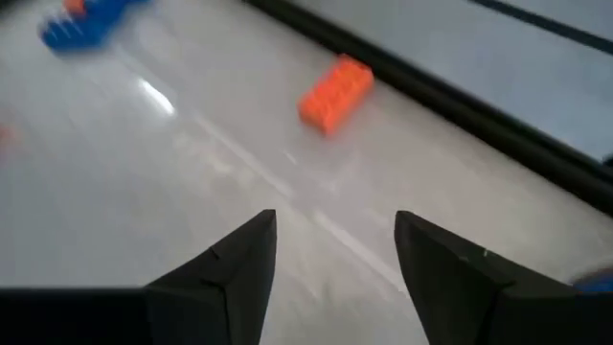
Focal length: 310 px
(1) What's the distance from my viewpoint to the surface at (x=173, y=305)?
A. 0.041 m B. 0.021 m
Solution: A. 0.041 m
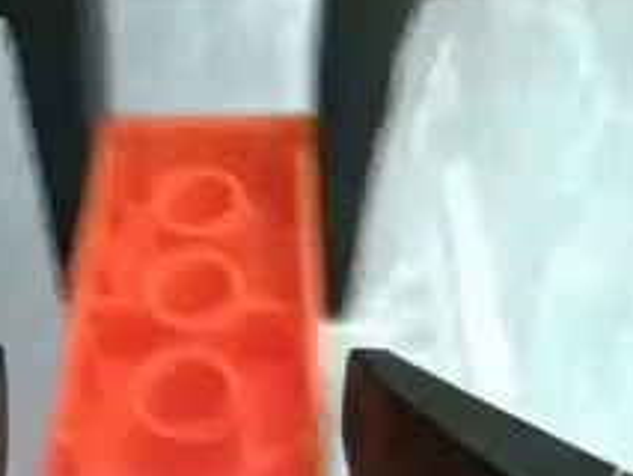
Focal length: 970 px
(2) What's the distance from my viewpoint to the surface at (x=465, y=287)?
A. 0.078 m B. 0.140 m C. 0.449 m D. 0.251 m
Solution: D. 0.251 m
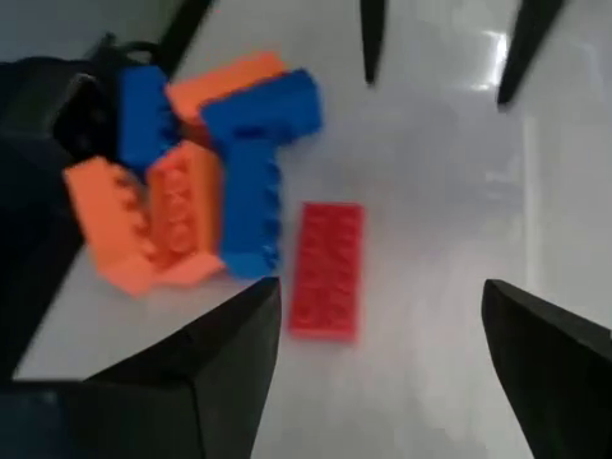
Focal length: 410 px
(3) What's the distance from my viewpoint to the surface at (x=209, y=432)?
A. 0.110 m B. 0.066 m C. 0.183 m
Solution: B. 0.066 m
